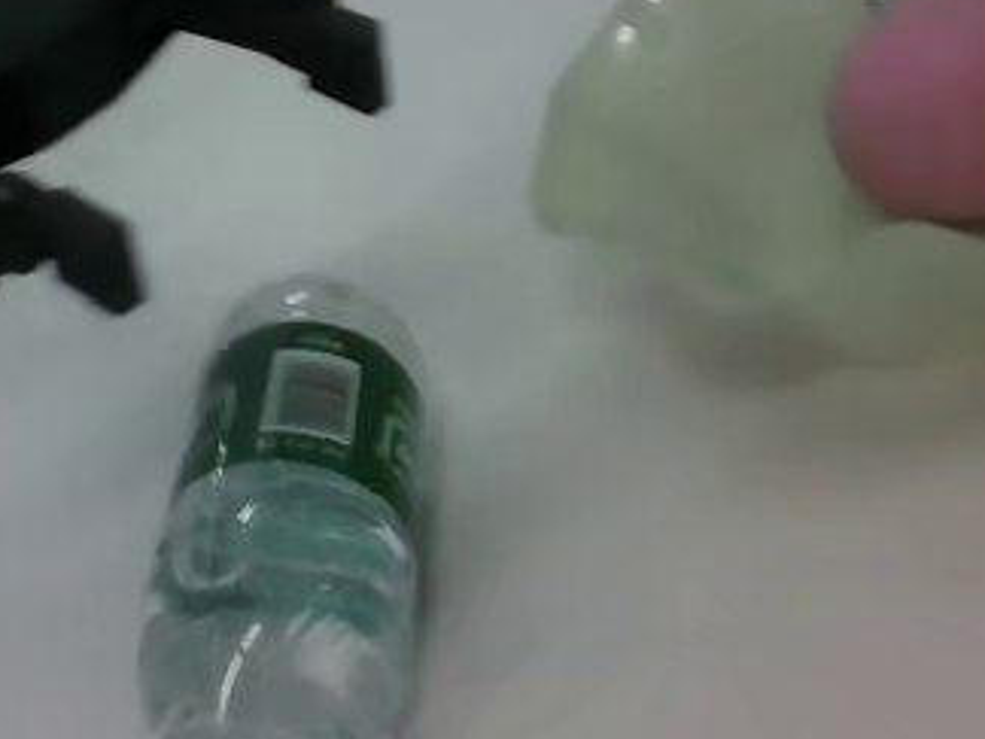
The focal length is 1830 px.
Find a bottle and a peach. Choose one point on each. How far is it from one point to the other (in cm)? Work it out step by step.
Bottle: at (290, 582), depth ~ 38.6 cm
Peach: at (974, 92), depth ~ 42.6 cm
Difference in the image plane ~ 18.9 cm
Depth difference = 42.6 - 38.6 = 4.0 cm
Straight-line distance = sqrt(difference in the image plane**2 + depth difference**2) = sqrt(18.9**2 + 4.0**2) = 19.3 cm
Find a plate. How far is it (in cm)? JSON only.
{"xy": [712, 187], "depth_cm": 49.9}
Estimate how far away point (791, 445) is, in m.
0.427
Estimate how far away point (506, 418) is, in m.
0.486
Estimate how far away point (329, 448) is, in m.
0.415
